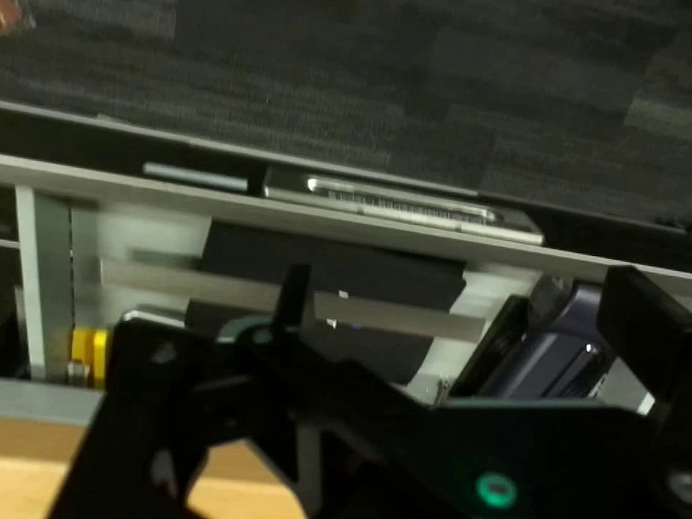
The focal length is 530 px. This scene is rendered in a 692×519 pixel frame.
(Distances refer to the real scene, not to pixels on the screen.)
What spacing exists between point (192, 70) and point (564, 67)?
2.717 ft

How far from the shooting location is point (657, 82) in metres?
1.220

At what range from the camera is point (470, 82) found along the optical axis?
46.89 inches

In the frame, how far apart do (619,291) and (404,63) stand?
3.653 ft

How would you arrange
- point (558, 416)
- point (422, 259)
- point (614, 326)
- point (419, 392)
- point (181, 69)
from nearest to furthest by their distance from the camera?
point (558, 416)
point (614, 326)
point (422, 259)
point (419, 392)
point (181, 69)

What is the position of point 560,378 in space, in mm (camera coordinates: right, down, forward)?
(205, 114, 499)

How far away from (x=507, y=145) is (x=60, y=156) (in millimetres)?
937

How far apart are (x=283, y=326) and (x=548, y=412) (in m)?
0.058

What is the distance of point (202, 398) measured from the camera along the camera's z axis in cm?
10.8

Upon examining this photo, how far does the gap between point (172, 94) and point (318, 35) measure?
0.344m

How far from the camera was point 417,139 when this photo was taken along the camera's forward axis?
1.239 meters

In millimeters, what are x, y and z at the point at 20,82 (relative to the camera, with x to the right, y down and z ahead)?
(-691, -377, 1152)

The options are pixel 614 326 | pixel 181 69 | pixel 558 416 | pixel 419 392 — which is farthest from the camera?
pixel 181 69

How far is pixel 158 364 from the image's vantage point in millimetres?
102

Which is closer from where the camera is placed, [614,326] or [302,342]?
[302,342]

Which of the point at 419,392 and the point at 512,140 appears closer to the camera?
the point at 419,392

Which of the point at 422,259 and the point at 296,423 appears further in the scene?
the point at 422,259

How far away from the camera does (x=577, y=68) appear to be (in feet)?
3.916

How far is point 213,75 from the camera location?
3.823 feet

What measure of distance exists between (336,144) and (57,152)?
59.3cm

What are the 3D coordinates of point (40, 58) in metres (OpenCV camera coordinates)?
(-0.639, -0.422, 1.133)

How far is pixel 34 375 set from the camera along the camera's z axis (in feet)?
1.433

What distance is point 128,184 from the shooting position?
1.171ft
